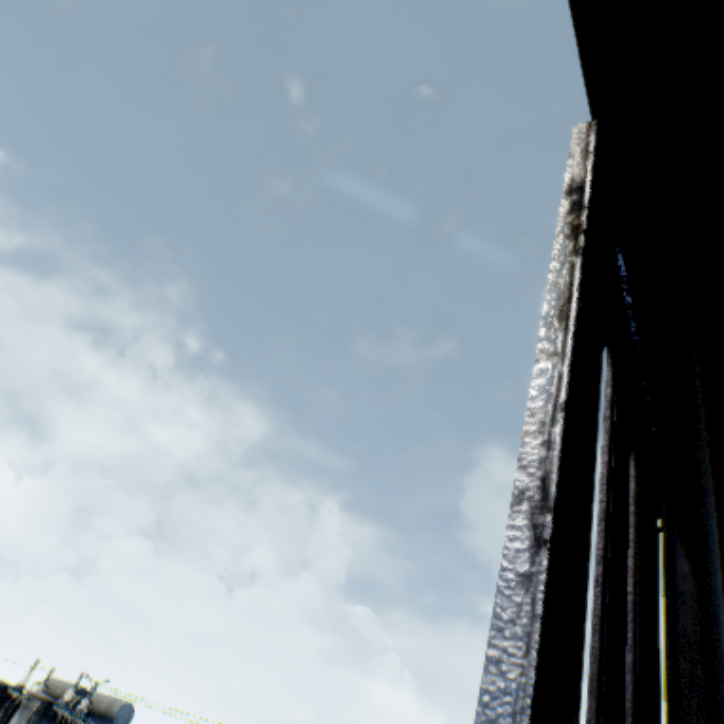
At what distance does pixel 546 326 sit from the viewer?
13.3ft

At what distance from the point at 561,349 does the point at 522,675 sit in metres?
1.95

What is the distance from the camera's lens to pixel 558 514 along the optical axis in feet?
11.3

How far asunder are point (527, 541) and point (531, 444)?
0.59 metres

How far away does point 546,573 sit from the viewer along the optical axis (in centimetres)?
289

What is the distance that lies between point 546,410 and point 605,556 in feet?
6.14

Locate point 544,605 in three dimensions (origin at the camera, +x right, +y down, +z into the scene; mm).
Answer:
(827, 1109, 2817)

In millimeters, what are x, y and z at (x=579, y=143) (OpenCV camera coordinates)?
(2006, -2018, 5634)

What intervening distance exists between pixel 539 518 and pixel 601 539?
6.92 feet

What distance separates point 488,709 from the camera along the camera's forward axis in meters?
2.56

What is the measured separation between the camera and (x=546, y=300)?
4.24 meters

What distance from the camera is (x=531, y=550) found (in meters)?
2.98

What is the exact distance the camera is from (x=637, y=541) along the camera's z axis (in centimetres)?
633

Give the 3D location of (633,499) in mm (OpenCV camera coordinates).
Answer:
(2908, 1482, 6653)

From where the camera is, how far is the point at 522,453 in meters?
3.41

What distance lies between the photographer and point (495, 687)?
261 centimetres
